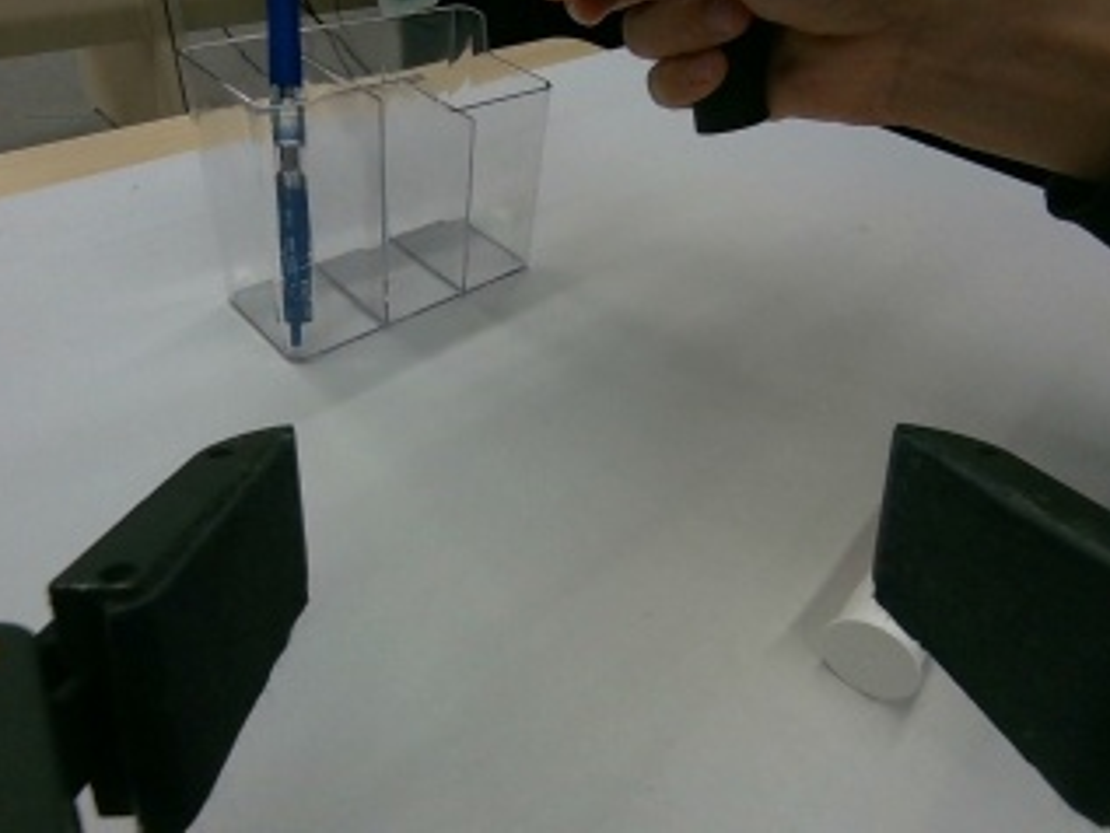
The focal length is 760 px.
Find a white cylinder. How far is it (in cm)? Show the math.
Location: (870, 652)
Edges: (842, 611), (902, 697)
Apparent span = √((902 - 842)² + (697 - 611)²) = 105 px
True span ≈ 2.9 cm
Depth = focal length · true span / apparent span = 760 · 2.9 / 105 = 21.0 cm
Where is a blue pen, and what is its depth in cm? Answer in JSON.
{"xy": [288, 71], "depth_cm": 26.9}
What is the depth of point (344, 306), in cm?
29.5
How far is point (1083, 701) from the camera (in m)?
0.070
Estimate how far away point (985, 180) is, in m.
0.498
